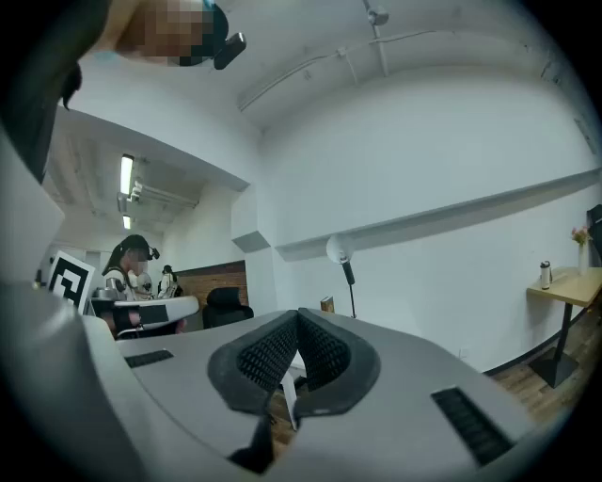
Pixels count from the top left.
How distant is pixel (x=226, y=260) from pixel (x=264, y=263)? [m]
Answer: 0.832 m
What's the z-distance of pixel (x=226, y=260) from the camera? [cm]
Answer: 181.6 cm
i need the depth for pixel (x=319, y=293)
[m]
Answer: 1.211 m
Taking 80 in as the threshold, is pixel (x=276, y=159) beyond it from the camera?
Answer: no
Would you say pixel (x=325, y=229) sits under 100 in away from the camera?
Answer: yes
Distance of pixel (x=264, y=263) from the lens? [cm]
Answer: 133.3 cm
